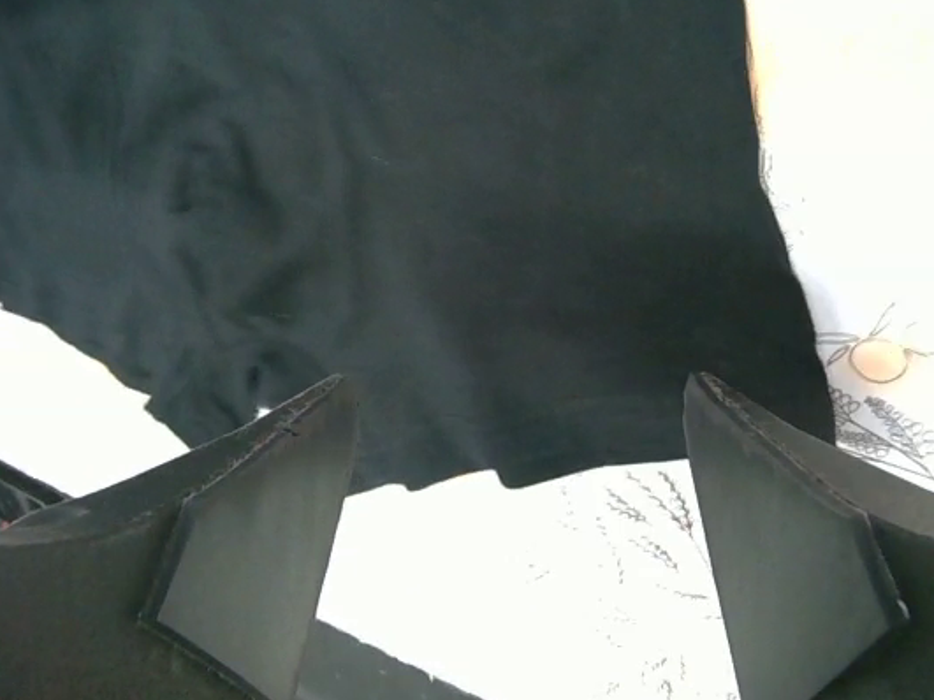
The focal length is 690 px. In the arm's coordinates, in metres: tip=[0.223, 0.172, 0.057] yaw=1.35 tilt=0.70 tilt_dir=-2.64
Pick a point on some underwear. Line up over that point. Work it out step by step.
Underwear: pixel (403, 173)
Spot straight below the gripper: (605, 320)
Error right in the picture ≈ -0.066 m
Error up in the picture ≈ 0.033 m
Picture right, in the arm's axes = (cos(yaw), sin(yaw)) = (cos(1.35), sin(1.35)) = (0.219, 0.976)
Picture up, in the arm's axes = (-sin(yaw), cos(yaw)) = (-0.976, 0.219)
Move = error right × picture right + error up × picture up = -0.066 × (0.219, 0.976) + 0.033 × (-0.976, 0.219) = (-0.047, -0.057) m
New position = tip + move = (0.223, 0.172) + (-0.047, -0.057) = (0.176, 0.115) m
Length of the move = √((-0.047)² + (-0.057)²) = 0.074 m
Lined up before moving (within 0.02 m)? 0.074 ≥ 0.02, so no
